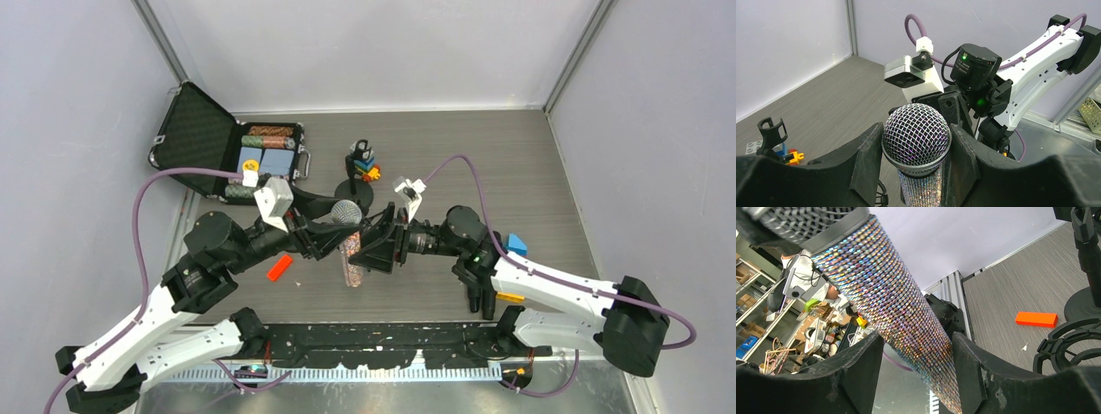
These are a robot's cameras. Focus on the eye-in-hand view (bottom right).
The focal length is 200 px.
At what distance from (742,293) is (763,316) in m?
0.505

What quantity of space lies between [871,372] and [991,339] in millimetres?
391

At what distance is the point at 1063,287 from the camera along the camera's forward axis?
1.358 feet

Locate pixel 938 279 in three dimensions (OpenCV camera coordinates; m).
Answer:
(0.079, -0.122, 0.759)

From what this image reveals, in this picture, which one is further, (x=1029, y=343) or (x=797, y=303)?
(x=797, y=303)

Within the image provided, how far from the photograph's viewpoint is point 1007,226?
60.1cm

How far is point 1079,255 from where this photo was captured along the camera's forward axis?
0.271 meters

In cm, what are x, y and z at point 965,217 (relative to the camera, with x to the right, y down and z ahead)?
(14.3, -28.4, 59.6)

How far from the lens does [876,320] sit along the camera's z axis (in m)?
0.107

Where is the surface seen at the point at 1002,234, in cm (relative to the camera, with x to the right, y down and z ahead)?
(26.9, -24.3, 61.8)

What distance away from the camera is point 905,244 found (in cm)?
67.1

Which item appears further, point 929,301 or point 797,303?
point 797,303

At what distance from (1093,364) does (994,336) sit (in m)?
0.179

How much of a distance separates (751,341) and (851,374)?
415.0 cm

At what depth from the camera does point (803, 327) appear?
126.88 inches

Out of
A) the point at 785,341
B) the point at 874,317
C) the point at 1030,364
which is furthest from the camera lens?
the point at 785,341

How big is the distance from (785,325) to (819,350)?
1702mm

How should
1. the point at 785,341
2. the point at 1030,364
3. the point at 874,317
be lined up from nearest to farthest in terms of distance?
the point at 874,317
the point at 1030,364
the point at 785,341

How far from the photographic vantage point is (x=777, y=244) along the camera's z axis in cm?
9.0

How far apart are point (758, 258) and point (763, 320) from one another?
46.57 inches

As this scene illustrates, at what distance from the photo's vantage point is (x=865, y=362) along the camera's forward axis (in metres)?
0.103

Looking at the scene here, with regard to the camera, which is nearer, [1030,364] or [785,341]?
[1030,364]

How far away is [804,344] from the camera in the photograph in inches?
119.30
